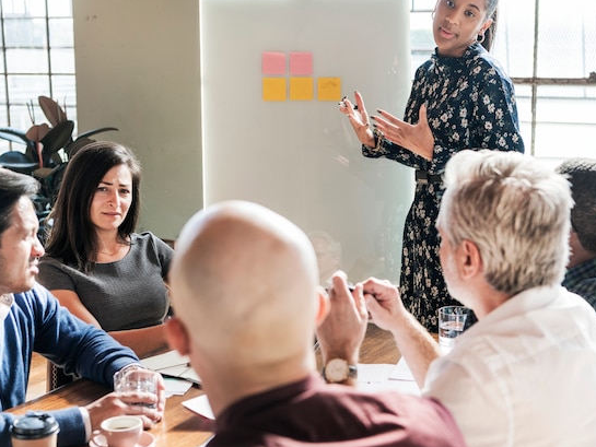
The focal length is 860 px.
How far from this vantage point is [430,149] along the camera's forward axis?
3290mm

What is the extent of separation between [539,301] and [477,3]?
2035 millimetres

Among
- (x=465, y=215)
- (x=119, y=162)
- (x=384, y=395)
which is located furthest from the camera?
(x=119, y=162)

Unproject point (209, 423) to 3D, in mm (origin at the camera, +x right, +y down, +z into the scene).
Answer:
(-198, 447, 1929)

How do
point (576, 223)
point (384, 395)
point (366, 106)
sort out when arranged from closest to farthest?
point (384, 395) → point (576, 223) → point (366, 106)

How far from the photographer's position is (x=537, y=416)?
1.37 meters

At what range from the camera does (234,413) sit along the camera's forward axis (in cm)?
105

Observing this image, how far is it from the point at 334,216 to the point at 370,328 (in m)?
1.79

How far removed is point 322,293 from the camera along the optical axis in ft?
3.92

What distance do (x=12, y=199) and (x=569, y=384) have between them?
1.38 m

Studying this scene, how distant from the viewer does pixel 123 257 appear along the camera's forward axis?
2.96 meters

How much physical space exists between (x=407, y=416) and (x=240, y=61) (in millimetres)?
3485

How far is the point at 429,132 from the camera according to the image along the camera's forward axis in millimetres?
3263

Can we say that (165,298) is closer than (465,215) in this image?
No

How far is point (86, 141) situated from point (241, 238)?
12.1 feet

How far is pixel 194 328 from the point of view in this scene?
1080mm

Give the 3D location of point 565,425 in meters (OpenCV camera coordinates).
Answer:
(0.44, 0.33, 1.39)

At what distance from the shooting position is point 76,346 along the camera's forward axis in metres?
2.33

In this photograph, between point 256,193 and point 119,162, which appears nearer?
point 119,162

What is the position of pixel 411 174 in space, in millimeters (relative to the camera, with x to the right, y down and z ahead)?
(570, -246, 4306)

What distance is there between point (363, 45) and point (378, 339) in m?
2.09

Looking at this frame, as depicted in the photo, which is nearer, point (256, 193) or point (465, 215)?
point (465, 215)

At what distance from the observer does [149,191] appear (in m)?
4.70
